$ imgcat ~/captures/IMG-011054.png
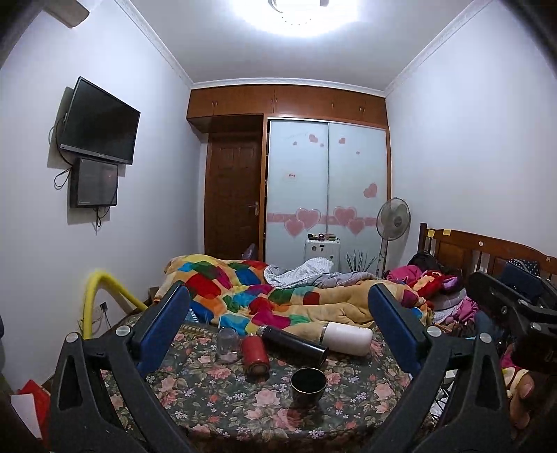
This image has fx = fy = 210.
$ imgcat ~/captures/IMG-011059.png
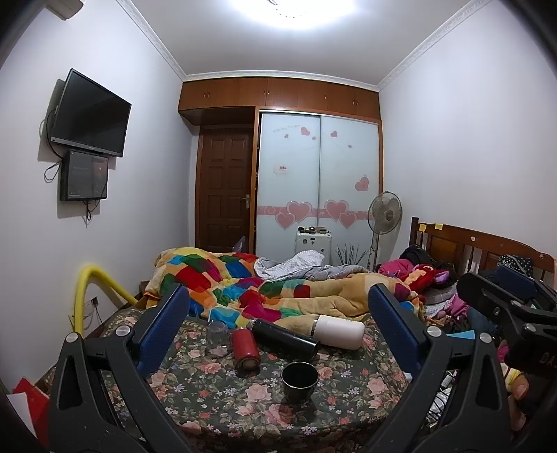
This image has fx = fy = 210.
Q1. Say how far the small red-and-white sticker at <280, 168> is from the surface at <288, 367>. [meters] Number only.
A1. 2.19

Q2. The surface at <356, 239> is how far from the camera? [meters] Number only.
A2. 2.42

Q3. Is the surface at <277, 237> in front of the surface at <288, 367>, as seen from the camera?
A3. No

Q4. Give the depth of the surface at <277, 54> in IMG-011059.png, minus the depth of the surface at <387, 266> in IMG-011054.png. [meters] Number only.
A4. -0.60

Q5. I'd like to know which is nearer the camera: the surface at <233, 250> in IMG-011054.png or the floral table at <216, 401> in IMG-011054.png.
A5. floral table at <216, 401> in IMG-011054.png

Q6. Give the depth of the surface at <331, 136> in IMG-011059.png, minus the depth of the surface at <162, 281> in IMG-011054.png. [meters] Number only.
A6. 0.34

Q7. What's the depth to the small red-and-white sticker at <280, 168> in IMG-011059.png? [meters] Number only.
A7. 2.35

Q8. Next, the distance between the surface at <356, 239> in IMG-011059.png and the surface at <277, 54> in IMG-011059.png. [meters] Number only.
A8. 2.30

